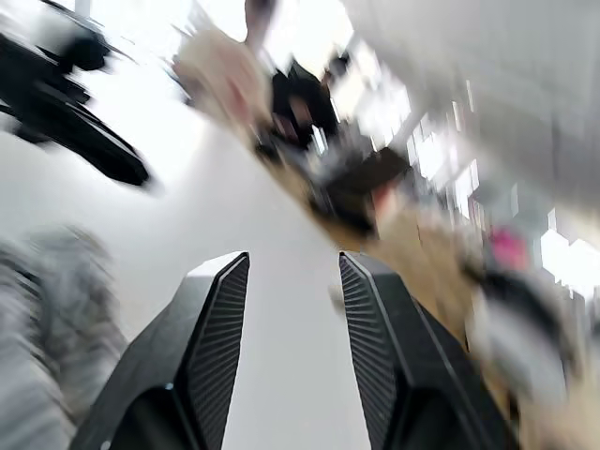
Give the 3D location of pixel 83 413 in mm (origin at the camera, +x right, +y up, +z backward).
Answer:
(-118, -95, -155)

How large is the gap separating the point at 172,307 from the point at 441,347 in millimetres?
59

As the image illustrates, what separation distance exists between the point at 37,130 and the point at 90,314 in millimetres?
142

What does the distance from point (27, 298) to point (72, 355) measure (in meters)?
0.05

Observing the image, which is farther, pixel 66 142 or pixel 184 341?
pixel 66 142

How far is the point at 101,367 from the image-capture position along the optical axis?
0.585 ft

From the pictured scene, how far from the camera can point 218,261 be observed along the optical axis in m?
0.08

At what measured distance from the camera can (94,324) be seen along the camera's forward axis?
195 mm

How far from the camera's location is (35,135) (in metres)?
0.22

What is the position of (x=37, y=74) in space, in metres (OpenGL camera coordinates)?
(-0.182, 0.116, -0.195)

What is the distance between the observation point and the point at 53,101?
0.662ft

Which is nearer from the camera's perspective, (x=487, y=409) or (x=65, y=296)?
(x=487, y=409)

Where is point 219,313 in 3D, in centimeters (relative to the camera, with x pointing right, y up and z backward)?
(-1.9, -1.8, -7.0)

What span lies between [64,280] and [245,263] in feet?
0.62

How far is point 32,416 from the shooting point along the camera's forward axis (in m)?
0.14

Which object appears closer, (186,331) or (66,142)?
(186,331)

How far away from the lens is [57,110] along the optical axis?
203mm

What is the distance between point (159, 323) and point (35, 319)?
0.18 m

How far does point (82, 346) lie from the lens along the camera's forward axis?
18.0 cm

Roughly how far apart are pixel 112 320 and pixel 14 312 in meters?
0.05

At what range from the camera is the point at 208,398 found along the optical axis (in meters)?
0.06
